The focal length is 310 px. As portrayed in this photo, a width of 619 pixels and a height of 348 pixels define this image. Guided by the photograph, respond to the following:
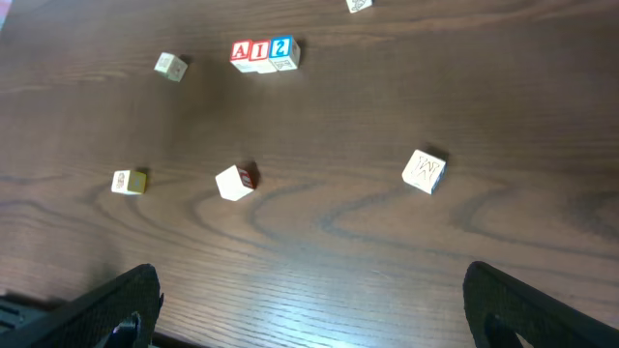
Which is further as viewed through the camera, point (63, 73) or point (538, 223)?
point (63, 73)

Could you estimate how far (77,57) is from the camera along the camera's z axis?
2.000 ft

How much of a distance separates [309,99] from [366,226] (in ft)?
0.564

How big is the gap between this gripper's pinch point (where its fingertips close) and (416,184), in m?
0.236

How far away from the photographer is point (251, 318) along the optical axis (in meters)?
0.348

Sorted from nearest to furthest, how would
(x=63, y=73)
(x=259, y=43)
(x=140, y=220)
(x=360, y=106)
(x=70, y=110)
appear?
(x=360, y=106) → (x=259, y=43) → (x=140, y=220) → (x=70, y=110) → (x=63, y=73)

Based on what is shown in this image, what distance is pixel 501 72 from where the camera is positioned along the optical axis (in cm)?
31.6

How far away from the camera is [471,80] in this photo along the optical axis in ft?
1.066

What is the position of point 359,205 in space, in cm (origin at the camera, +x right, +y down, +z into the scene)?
(5.6, 3.5, 33.6)

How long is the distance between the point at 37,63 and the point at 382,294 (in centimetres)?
82.1

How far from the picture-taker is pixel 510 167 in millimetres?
292

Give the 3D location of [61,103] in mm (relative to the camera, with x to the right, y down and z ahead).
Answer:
(-467, -131, 591)

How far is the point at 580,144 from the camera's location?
10.88 inches

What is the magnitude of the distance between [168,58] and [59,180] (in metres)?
0.297

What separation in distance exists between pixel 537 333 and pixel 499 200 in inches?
10.25

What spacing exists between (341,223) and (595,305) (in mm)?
217

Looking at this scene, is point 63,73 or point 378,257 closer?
point 378,257

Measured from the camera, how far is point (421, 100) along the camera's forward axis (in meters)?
0.339

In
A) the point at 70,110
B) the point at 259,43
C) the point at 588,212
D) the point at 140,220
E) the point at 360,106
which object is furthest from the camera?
the point at 70,110

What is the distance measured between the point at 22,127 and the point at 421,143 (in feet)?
2.464

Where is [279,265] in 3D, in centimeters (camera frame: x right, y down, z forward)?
(-3.1, 10.4, 35.2)

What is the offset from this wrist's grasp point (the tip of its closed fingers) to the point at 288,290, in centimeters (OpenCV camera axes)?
(-1.9, 9.3, 24.6)

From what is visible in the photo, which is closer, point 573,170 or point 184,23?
point 573,170

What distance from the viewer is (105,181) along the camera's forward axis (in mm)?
493

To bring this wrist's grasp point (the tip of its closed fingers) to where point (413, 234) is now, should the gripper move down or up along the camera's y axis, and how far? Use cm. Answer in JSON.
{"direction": "down", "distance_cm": 2.6}

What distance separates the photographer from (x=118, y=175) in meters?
0.441

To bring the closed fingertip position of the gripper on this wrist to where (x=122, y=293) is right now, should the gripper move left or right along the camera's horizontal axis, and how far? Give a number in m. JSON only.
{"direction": "left", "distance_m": 0.046}
